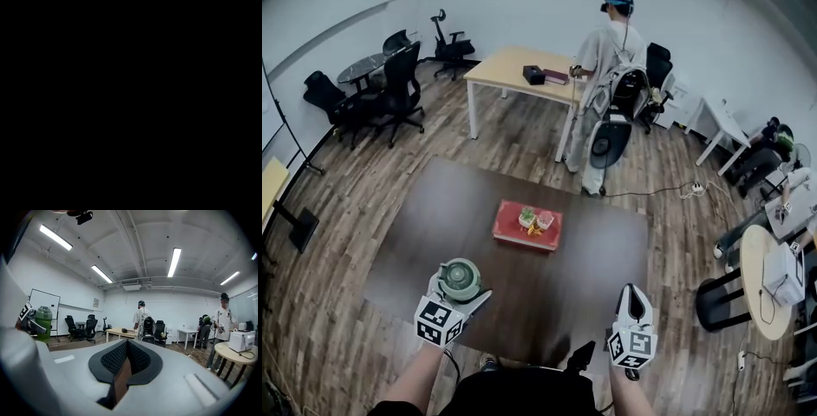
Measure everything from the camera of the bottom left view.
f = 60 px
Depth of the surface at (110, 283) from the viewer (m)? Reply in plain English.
3.57m or so.
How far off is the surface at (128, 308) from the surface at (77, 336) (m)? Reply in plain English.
Estimated: 3.15m.
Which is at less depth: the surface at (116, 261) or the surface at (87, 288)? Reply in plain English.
I'd say the surface at (116, 261).
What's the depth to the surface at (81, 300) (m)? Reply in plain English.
2.86m from the camera.
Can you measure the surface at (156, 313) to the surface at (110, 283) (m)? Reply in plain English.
Roughly 3.26m.
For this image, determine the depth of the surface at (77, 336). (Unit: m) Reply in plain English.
Maybe 2.27m.
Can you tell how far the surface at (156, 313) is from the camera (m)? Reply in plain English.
Somewhere near 3.12m.
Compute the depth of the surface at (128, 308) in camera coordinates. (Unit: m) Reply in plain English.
That's 3.70m.
